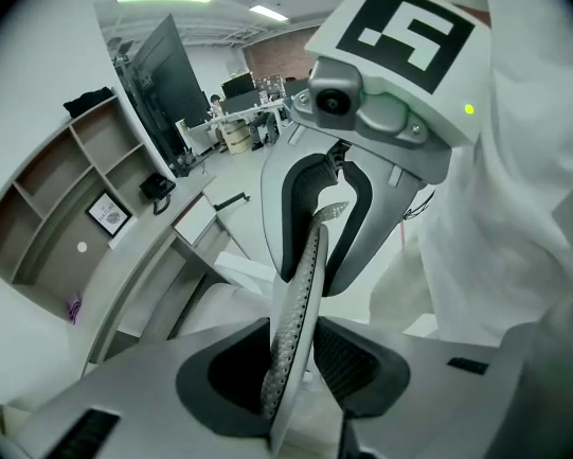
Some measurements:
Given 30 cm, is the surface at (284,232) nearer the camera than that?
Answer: yes
